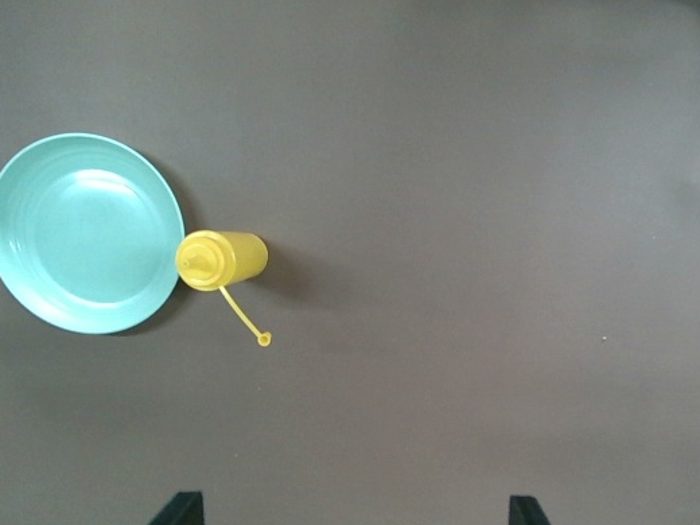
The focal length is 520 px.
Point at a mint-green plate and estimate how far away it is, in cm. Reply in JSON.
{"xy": [85, 230], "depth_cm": 53.6}
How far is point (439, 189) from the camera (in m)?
0.539
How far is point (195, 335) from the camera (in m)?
0.561
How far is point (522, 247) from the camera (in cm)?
55.0
